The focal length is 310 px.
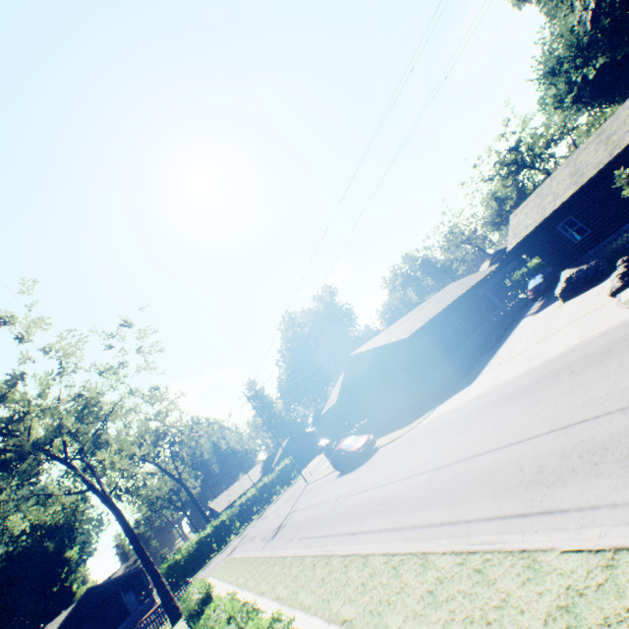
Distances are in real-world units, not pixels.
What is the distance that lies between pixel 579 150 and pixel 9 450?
43.6 m

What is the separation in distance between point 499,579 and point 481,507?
2393 mm

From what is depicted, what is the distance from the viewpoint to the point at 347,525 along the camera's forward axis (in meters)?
12.8

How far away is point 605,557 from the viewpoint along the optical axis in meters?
4.07

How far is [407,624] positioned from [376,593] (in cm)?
168

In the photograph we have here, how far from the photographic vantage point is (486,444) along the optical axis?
32.1 feet

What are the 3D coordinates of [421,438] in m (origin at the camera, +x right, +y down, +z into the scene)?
(5.35, 6.23, 15.77)

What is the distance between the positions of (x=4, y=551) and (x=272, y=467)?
39.9 m

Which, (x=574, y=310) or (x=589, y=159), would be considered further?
(x=589, y=159)

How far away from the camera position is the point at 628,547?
13.0 ft

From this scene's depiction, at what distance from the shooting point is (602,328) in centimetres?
1086

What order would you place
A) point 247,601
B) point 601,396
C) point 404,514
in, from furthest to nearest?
point 404,514
point 601,396
point 247,601

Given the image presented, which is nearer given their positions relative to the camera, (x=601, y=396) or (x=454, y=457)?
(x=601, y=396)

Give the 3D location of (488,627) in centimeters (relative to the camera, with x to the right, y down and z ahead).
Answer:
(245, 439, 441)

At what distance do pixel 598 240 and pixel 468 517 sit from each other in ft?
70.3

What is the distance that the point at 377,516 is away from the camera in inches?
442

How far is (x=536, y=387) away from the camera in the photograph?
10.7 metres

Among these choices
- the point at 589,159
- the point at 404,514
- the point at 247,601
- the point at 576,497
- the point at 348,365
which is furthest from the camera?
the point at 348,365

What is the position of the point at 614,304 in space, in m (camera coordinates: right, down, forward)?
(11.52, -0.40, 12.07)

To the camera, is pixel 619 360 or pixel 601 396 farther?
pixel 619 360

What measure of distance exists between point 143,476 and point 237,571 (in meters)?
12.0

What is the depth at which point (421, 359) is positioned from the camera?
80.3ft

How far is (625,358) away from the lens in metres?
8.14
